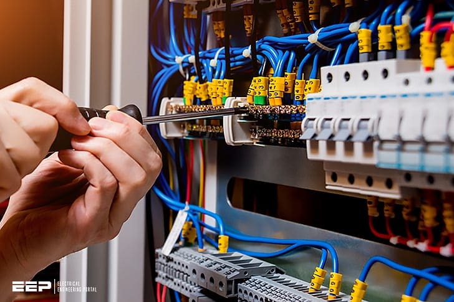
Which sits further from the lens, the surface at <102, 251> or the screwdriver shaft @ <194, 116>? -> the surface at <102, 251>
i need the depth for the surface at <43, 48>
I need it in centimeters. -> 94.9 centimeters
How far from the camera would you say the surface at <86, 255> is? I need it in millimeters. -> 899 millimeters
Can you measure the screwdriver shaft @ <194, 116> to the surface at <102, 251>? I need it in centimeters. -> 22.3 centimeters
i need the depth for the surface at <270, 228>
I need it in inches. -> 32.7 inches
